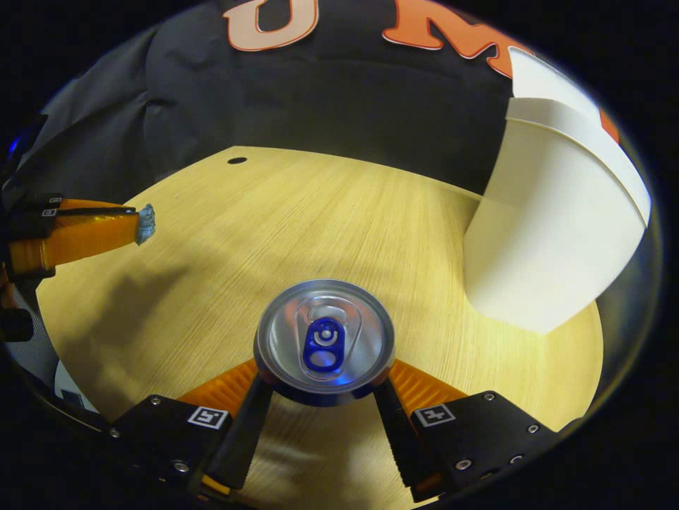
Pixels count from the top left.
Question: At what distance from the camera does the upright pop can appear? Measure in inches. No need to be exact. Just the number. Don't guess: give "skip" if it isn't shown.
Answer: 3

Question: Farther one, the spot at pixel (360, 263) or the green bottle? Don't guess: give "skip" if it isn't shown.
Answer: skip

